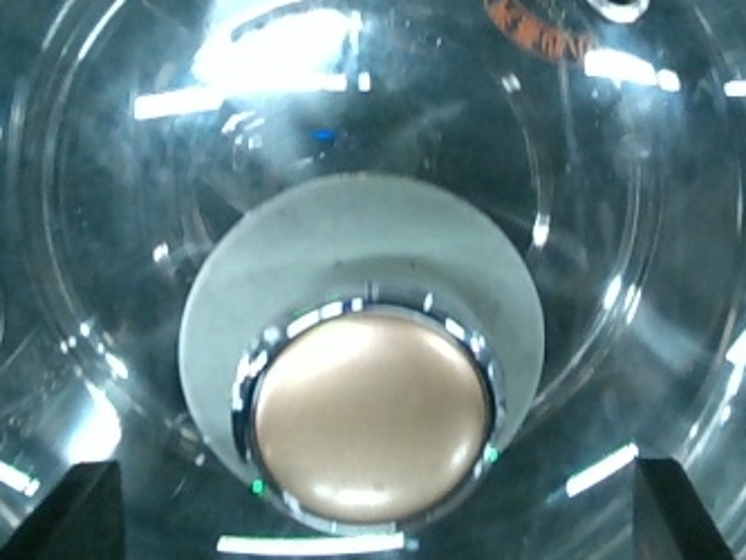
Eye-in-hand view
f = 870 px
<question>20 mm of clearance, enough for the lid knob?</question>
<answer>No.</answer>
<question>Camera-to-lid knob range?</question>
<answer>148 mm.</answer>
